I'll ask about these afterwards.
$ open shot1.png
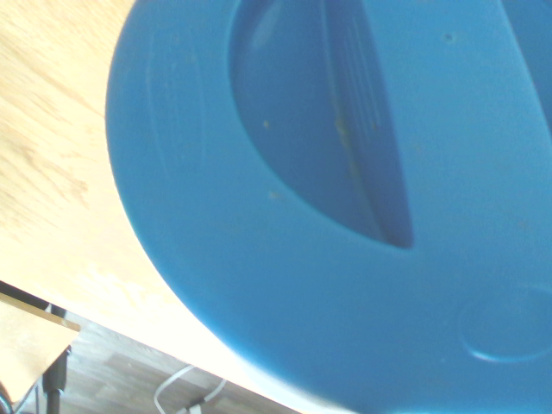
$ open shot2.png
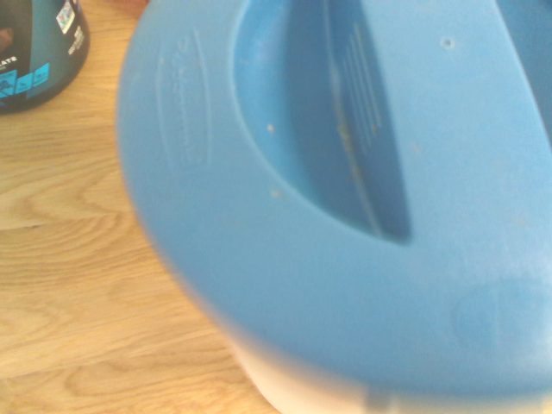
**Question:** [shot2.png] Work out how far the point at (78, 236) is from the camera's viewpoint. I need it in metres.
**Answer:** Close to 0.359 meters.

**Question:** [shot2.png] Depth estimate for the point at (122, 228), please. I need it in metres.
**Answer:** Around 0.362 meters.

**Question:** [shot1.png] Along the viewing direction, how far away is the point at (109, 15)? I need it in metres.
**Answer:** Roughly 0.322 meters.

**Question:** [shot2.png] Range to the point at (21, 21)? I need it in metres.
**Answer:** 0.352 meters.

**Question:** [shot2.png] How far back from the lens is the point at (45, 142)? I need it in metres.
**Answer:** I'd estimate 0.394 meters.

